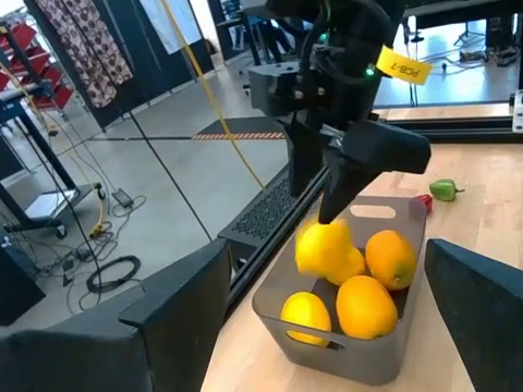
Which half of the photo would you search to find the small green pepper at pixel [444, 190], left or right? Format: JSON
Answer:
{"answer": "right"}
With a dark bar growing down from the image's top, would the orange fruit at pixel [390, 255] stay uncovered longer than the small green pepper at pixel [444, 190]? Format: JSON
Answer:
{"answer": "yes"}
